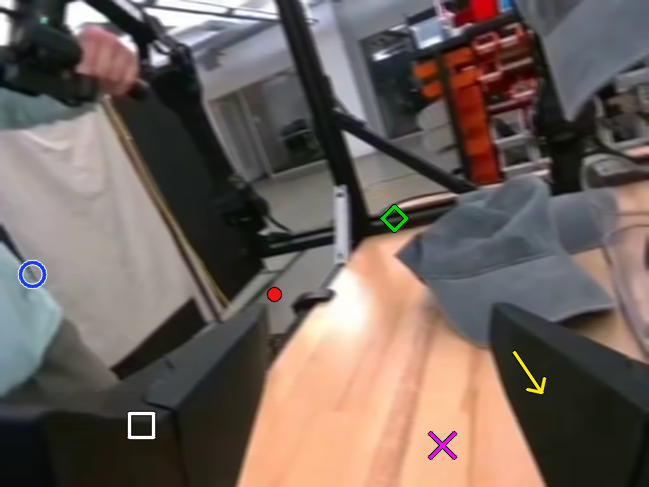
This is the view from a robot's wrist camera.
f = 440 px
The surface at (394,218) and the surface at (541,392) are 77.7 cm apart.
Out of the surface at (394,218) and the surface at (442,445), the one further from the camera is the surface at (394,218).
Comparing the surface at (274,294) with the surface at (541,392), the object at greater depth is the surface at (274,294).
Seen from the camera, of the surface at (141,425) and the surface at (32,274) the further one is the surface at (32,274).
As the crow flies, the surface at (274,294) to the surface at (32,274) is 158.3 cm.
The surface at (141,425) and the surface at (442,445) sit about 31.0 cm from each other.
